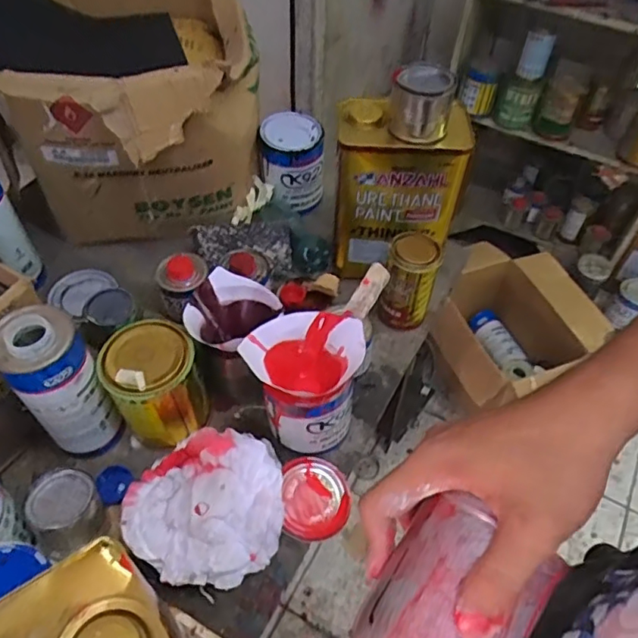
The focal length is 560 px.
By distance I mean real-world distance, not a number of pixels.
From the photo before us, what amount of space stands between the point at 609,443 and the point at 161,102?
0.645 m

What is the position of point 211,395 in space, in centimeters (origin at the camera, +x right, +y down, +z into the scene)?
(-14.3, 10.2, 74.3)

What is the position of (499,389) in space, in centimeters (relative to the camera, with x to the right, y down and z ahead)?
(41.6, 16.3, 128.8)

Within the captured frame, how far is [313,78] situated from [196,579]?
1.084 metres

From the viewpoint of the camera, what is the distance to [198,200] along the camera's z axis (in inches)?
34.47

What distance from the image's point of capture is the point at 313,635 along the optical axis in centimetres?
120.1

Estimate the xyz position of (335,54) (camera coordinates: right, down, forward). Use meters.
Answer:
(0.038, -0.624, 1.319)

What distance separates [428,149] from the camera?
68.9 cm

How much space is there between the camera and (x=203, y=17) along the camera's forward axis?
3.252ft

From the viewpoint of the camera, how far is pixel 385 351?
2.568 feet

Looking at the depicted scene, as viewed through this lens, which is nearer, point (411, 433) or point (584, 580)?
point (584, 580)

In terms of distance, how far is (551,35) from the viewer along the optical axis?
1535mm

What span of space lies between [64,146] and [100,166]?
2.00 inches

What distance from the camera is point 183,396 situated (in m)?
0.663

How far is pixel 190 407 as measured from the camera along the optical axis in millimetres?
687

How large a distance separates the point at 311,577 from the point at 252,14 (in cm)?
141.8

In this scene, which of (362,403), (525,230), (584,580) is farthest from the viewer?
(525,230)

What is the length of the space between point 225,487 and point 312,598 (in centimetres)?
76.5

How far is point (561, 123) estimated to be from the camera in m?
1.550

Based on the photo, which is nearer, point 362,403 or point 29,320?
point 29,320

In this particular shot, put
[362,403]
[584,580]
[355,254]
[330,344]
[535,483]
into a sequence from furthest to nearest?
1. [355,254]
2. [362,403]
3. [330,344]
4. [584,580]
5. [535,483]

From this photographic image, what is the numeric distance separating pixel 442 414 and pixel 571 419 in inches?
51.56

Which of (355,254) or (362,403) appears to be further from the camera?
(355,254)
